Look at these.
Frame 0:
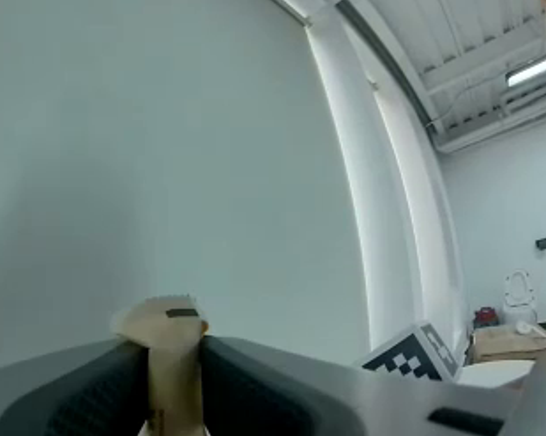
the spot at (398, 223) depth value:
129.8 centimeters
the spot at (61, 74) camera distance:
37.1 centimeters
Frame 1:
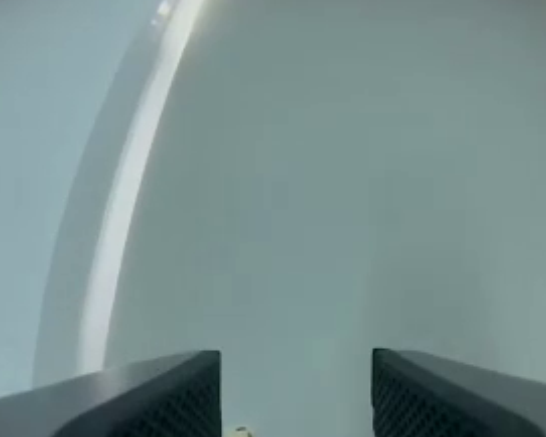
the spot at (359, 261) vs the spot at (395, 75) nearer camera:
The spot at (359, 261)
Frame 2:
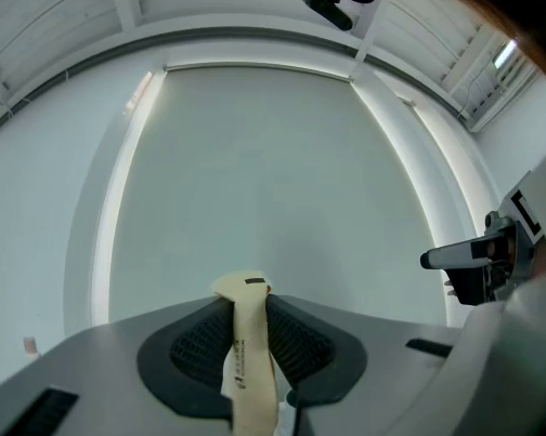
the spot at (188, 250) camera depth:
49.0 centimeters
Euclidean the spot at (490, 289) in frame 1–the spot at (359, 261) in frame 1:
30.7 centimeters
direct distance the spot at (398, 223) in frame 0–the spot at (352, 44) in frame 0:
113.7 centimeters
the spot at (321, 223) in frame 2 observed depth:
64.7 centimeters
